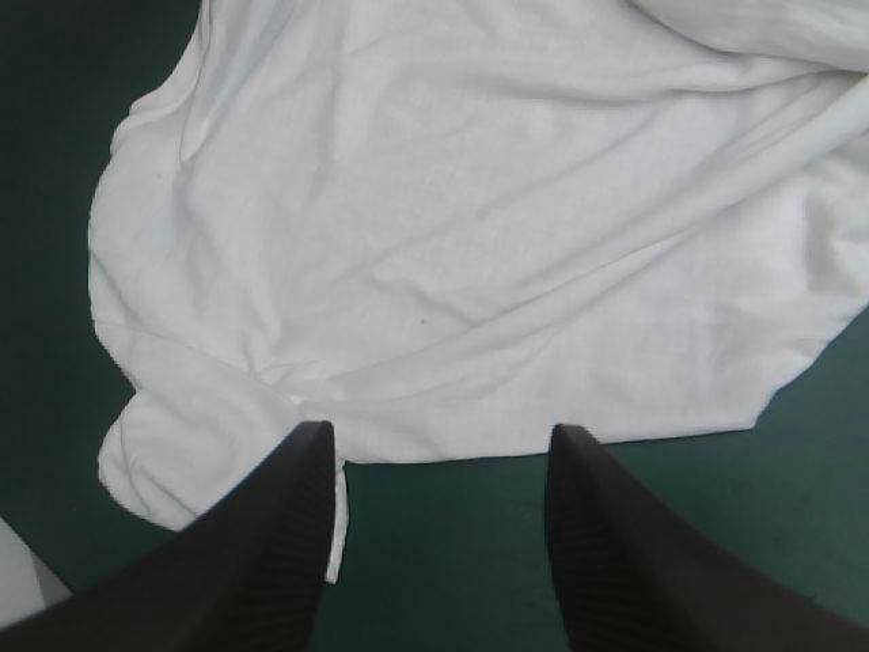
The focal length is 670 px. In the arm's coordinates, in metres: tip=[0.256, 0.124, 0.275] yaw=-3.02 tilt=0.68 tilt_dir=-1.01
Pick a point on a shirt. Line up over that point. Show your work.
Shirt: pixel (475, 245)
Spot straight below the gripper: (574, 468)
Gap right in the picture ≈ -0.046 m
Gap up in the picture ≈ 0.109 m
Picture right, in the arm's axes = (cos(yaw), sin(yaw)) = (cos(-3.02), sin(-3.02)) = (-0.993, -0.121)
Picture up, in the arm's axes = (-sin(yaw), cos(yaw)) = (0.121, -0.993)
Move = gap right × picture right + gap up × picture up = -0.046 × (-0.993, -0.121) + 0.109 × (0.121, -0.993) = (0.059, -0.103) m
New position = tip + move = (0.256, 0.124) + (0.059, -0.103) = (0.315, 0.021) m
Distance to move = √(0.059² + (-0.103)²) = 0.119 m
Lined up before the move (within 0.02 m)? 0.119 ≥ 0.02, so no
